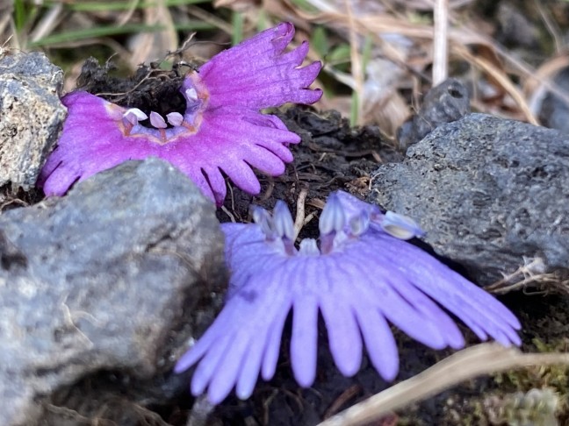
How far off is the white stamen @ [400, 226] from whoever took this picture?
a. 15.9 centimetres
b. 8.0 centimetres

b

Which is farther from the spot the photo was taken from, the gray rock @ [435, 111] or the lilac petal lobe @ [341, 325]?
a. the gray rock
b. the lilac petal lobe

a

